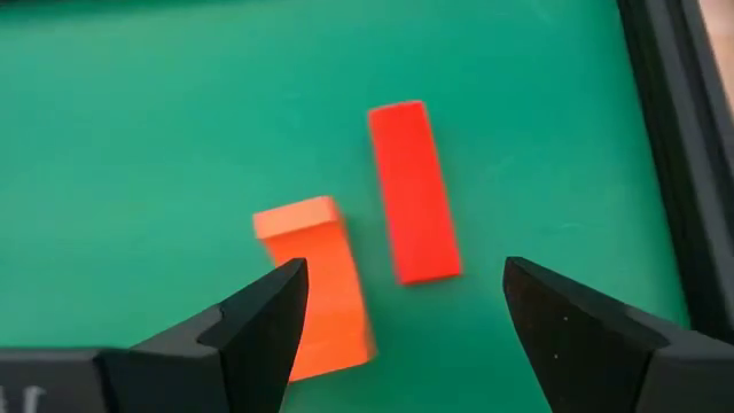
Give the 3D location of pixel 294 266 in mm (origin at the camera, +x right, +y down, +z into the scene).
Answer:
(-20, 15, 97)

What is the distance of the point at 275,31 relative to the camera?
18.9 centimetres

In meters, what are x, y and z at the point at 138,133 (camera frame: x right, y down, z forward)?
(-0.114, -0.037, 0.183)

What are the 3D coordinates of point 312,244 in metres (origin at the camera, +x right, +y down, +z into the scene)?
(-0.022, 0.014, 0.143)

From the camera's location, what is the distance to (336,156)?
0.168m

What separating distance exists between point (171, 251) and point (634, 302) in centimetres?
19.2

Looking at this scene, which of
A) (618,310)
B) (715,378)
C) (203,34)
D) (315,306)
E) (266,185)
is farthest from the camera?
(203,34)

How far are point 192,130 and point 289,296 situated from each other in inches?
5.08

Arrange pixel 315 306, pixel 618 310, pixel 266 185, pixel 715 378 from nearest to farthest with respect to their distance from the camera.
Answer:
pixel 715 378, pixel 618 310, pixel 315 306, pixel 266 185

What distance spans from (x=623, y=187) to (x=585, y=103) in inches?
1.58

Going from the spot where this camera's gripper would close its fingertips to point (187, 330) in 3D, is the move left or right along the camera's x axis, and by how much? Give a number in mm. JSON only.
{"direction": "left", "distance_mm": 42}

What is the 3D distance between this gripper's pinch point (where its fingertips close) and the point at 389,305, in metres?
0.046

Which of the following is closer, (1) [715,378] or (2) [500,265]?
(1) [715,378]

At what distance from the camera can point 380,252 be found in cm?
15.5

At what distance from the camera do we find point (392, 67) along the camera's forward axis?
177 mm

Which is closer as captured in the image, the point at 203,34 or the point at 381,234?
the point at 381,234

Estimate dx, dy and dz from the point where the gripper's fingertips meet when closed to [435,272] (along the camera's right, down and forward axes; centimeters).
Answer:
(1.6, 0.6, 3.7)

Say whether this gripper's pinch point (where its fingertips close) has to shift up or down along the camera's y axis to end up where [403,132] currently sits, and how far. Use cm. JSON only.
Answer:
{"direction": "up", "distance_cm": 5.1}

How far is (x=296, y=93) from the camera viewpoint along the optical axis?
179 millimetres

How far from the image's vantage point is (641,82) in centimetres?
15.8

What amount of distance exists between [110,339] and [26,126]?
4.85 inches

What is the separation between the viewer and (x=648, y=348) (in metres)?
0.058

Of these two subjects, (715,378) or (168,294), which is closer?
(715,378)

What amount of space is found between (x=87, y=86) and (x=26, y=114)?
0.035 m

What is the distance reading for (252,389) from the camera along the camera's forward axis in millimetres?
69

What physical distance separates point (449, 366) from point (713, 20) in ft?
0.630

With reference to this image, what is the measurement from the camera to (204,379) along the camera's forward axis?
5.3cm
